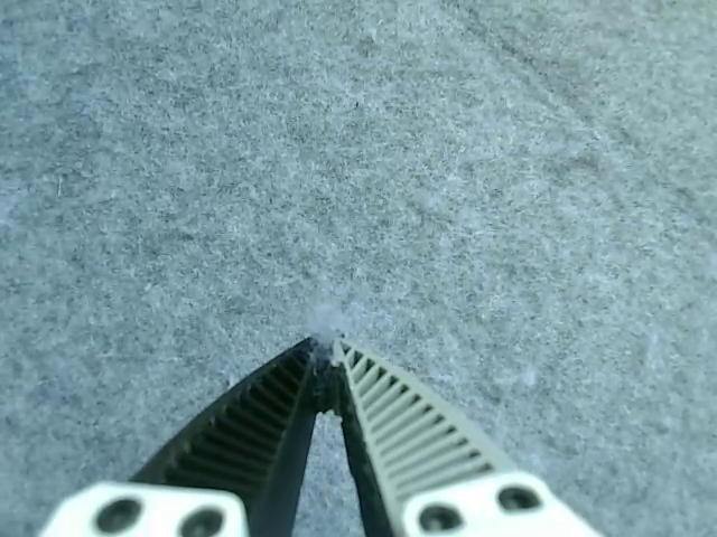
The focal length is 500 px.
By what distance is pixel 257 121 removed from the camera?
0.184m

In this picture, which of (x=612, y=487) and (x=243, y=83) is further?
(x=243, y=83)

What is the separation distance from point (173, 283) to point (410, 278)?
8.2cm

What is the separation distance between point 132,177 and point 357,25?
100mm

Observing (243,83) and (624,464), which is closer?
(624,464)

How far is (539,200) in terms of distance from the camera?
0.582 feet

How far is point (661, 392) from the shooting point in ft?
0.546

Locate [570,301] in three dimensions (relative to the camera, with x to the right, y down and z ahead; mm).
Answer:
(72, 11, 171)

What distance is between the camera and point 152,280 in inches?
6.89

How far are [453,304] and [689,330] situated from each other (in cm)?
8.0

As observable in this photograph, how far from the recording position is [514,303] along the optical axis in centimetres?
17.1

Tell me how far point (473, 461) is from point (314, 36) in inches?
6.42

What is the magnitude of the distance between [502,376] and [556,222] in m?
0.057

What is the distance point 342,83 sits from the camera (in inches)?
7.32

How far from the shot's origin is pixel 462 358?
16.7 cm

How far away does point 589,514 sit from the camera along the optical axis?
0.160 m

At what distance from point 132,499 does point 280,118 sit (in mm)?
142

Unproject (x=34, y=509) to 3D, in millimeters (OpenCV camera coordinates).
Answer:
(-105, 78, 163)

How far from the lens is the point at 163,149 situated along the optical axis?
18.3 centimetres

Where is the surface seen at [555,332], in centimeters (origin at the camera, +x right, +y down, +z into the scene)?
(6.6, 2.1, 16.9)
